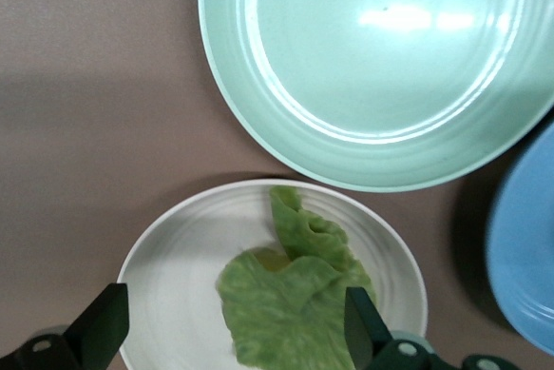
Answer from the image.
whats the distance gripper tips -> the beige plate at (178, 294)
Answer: 4 inches
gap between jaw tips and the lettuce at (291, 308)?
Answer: 4 inches
